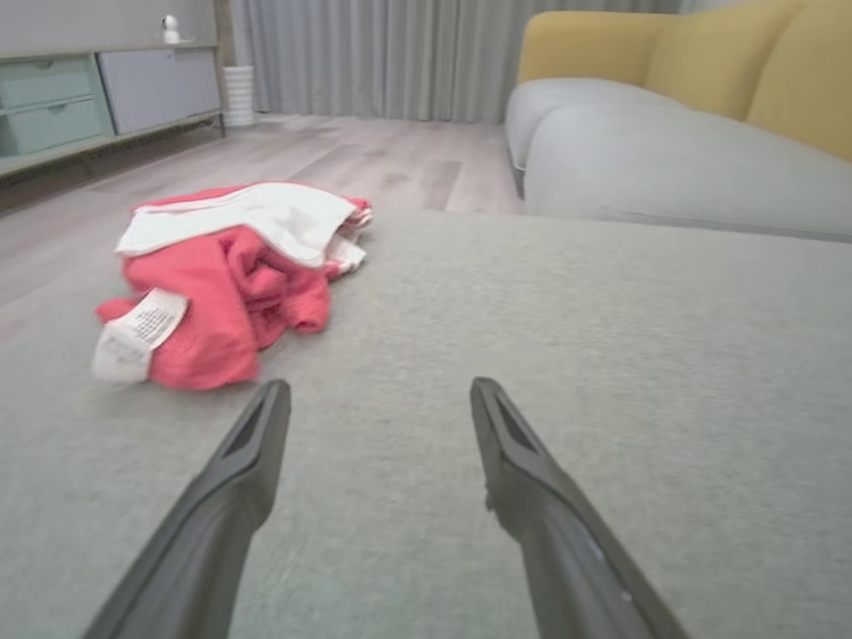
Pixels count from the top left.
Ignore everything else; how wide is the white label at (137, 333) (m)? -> 0.026 meters
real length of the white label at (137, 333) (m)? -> 0.050 meters
